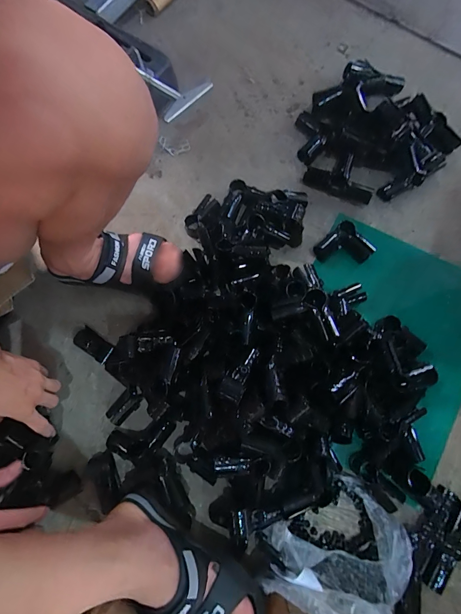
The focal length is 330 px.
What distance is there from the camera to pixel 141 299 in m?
0.596

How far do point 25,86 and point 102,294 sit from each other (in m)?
0.442

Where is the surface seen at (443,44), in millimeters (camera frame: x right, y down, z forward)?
(465, -574, 728)

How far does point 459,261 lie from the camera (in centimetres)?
61.5

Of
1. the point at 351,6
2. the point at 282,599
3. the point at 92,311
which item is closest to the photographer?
the point at 282,599

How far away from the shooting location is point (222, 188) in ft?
2.127

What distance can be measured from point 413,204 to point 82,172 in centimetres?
61.1

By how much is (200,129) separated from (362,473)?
2.320 ft

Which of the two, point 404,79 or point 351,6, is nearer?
point 404,79

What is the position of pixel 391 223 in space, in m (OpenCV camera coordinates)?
(0.306, -0.159, 0.634)

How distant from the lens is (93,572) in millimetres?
355

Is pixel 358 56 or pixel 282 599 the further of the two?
pixel 358 56

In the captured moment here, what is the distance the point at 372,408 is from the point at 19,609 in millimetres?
460

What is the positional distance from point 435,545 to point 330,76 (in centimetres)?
91.0

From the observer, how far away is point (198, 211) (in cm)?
61.7

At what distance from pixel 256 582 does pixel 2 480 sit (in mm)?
364

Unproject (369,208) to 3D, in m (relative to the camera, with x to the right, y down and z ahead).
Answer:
(0.265, -0.187, 0.635)

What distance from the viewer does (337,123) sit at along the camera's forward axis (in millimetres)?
661

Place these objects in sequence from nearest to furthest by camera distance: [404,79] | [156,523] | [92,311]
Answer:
[156,523] → [92,311] → [404,79]

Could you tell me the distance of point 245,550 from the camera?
1.669 ft

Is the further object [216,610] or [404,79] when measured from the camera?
[404,79]

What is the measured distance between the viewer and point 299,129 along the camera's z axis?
0.682 m

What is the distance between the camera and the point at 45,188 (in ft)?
0.824
